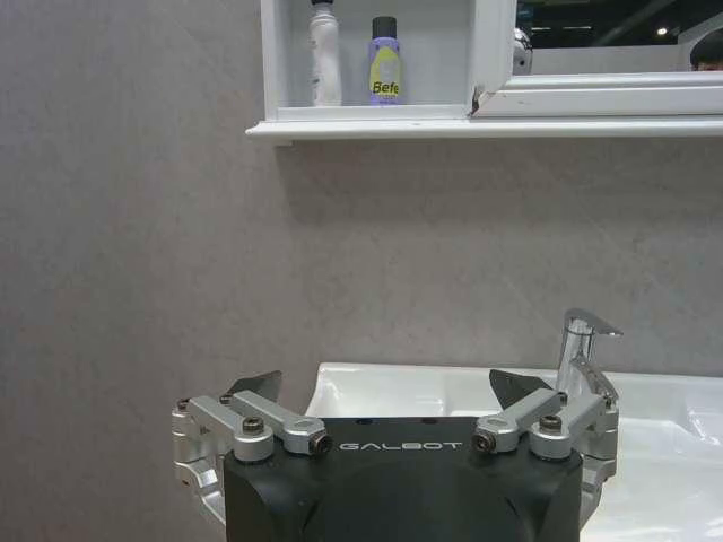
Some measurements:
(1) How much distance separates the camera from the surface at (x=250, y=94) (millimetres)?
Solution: About 696 millimetres
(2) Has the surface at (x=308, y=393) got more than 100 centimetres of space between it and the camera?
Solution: No
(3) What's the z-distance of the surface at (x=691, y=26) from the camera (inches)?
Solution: About 22.0 inches
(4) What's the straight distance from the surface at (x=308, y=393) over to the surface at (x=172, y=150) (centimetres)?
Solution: About 47.5 centimetres
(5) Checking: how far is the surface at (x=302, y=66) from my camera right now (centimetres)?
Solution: About 67.6 centimetres
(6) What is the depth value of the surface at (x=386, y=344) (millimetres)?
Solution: About 753 millimetres
